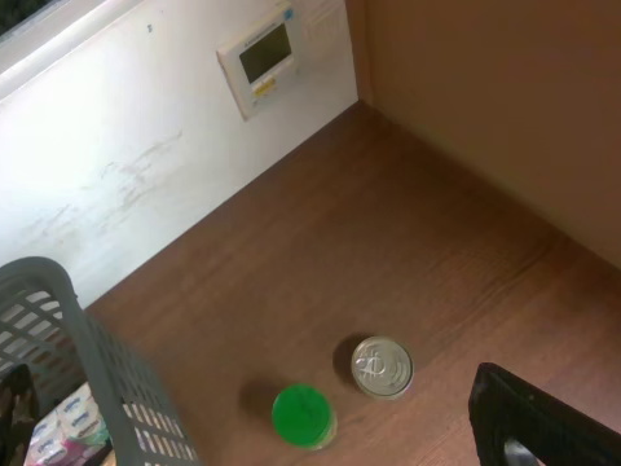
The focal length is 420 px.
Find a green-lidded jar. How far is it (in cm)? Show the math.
Pixel: (304, 420)
Edges: (272, 416), (335, 416)
Apparent size = 335 - 272 = 63 px
True size: about 7.2 cm
Depth = focal length * true size / apparent size = 420 * 7.2 / 63 = 48.0 cm
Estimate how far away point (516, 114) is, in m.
0.521
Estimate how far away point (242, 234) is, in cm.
71.9
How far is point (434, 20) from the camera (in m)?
0.537
